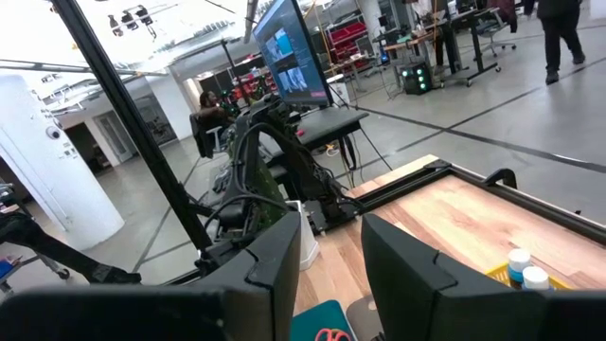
[INFO] lateral gap to the white cap seen at (535, 275): 29.8 centimeters right.
[INFO] the white cap seen at (535, 275) up/down from approach axis (gripper frame): 21.5 centimeters down.
[INFO] axial distance tip to the white cap seen at (535, 275): 23.6 centimeters.
